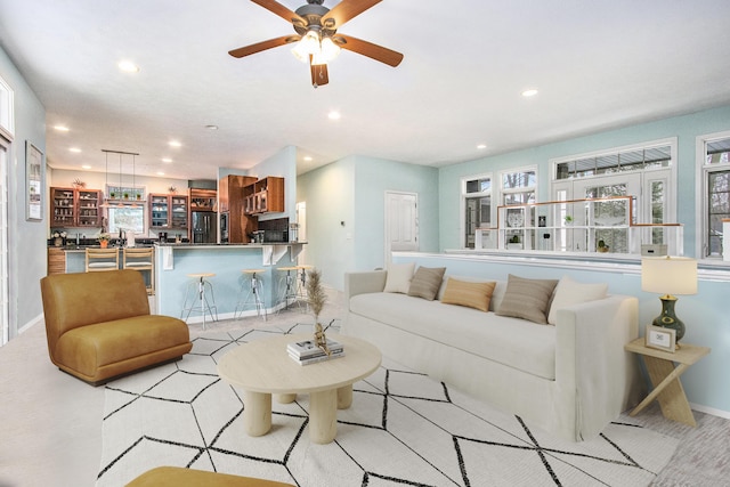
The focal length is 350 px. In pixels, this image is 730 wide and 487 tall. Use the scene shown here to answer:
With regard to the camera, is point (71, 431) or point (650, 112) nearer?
point (71, 431)

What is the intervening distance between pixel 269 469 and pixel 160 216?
31.4ft

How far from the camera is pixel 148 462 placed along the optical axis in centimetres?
176

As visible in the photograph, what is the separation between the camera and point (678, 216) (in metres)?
4.96

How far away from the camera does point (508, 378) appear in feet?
7.49

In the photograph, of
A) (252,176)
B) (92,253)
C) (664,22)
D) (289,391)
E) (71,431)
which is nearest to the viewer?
(289,391)

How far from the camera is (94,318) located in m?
2.98

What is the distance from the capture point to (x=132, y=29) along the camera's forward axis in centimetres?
278

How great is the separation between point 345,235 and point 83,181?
6.90 meters

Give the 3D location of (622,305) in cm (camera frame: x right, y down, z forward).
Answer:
(165, 40, 228)

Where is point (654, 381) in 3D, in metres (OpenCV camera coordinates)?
(1.85, 0.88, 2.27)

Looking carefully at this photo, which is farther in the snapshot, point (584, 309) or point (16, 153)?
point (16, 153)

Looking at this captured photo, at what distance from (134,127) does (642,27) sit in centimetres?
613

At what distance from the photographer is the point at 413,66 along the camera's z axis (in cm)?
341

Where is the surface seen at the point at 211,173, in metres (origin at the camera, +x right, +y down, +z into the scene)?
(-3.94, -1.79, 9.12)

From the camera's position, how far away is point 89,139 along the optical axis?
19.8 feet

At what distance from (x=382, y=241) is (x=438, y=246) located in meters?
1.71

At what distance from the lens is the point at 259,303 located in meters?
5.15

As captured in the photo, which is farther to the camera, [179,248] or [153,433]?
[179,248]

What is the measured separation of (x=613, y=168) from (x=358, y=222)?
439 cm

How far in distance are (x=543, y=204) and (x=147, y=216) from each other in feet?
31.0

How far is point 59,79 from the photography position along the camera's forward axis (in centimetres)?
371

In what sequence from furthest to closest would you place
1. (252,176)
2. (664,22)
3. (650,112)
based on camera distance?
(252,176)
(650,112)
(664,22)
